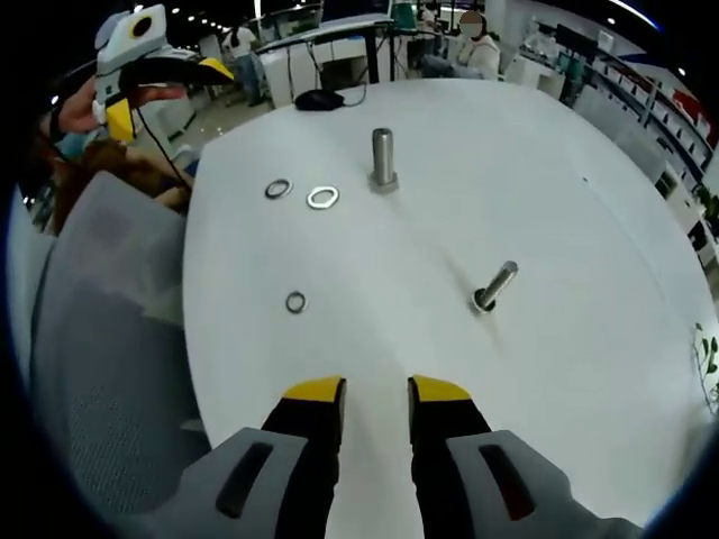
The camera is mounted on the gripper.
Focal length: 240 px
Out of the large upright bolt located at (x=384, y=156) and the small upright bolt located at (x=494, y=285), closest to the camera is the small upright bolt.
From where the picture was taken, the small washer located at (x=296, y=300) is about nineteen centimetres away.
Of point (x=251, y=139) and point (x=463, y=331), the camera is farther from point (x=251, y=139).
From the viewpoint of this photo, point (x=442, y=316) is seventeen centimetres away.
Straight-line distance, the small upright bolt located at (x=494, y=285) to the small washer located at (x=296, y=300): fifteen centimetres.
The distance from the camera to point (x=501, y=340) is sixteen centimetres.
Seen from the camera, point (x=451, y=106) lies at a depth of thirty-seven centimetres.
